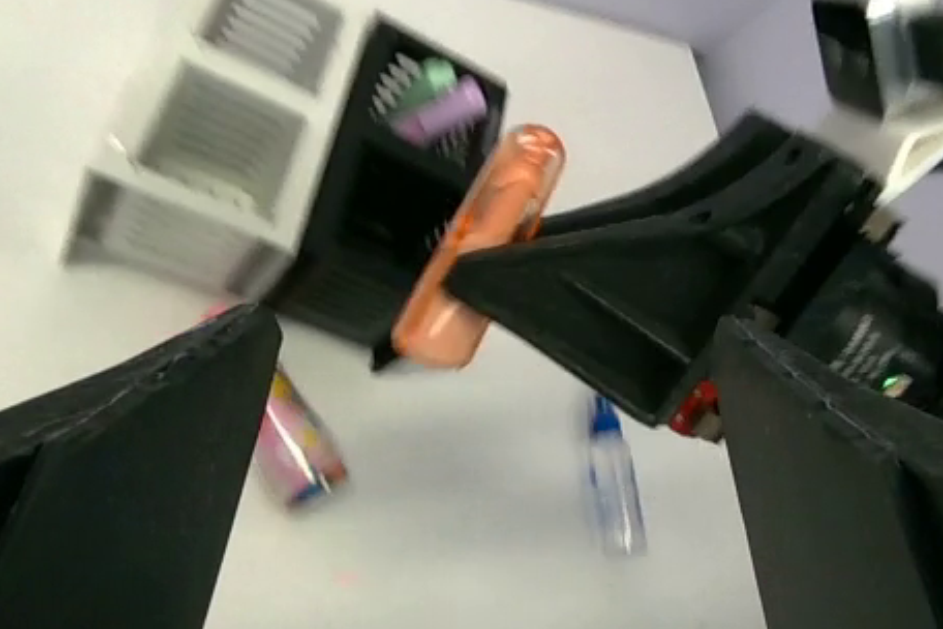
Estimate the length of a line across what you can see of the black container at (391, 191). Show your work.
Real size ≈ 20.7 cm
Edges: (337, 334), (446, 50)
Apparent size = √((446 - 337)² + (334 - 50)²) = 304 px
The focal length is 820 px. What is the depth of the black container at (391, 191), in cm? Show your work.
Distance = focal length × real size / apparent size = 820 × 20.7 / 304 = 55.8 cm
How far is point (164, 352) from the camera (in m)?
0.118
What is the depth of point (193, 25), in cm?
45.7
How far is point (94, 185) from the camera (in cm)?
41.2
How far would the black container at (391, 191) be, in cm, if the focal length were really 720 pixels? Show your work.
Distance = focal length × real size / apparent size = 720 × 20.7 / 304 = 49.0 cm
